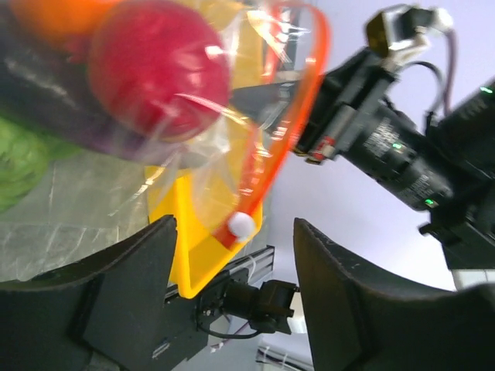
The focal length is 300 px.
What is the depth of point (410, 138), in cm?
25.2
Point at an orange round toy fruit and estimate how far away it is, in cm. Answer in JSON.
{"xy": [54, 21], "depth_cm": 15.3}
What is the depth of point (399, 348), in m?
0.052
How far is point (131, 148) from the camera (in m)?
0.181
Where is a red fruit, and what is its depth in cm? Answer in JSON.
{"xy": [155, 52], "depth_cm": 14.8}
